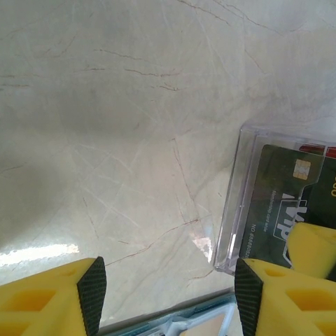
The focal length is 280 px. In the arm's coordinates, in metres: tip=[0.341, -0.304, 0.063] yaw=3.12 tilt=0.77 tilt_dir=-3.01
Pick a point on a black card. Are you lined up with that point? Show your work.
Black card: at (291, 203)
Where the gripper would land, going straight down: (102, 224)
Gap right in the image ~ 0.109 m
Gap up in the image ~ -0.015 m (measured parallel to the ground, though from here the point appears above the landing spot)
Image right, in the arm's axes = (cos(yaw), sin(yaw)) = (cos(3.12), sin(3.12)) = (-1.000, 0.022)
Image up, in the arm's axes = (-sin(yaw), cos(yaw)) = (-0.022, -1.000)
Move = gap right * image right + gap up * image up = 0.109 * (-1.000, 0.022) + (-0.015) * (-0.022, -1.000) = (-0.109, 0.017) m
New position = tip + move = (0.341, -0.304) + (-0.109, 0.017) = (0.232, -0.287) m
Distance to move = sqrt((-0.109)**2 + 0.017**2) = 0.110 m
Lined up (within 0.02 m)? 0.110 >= 0.02, so no
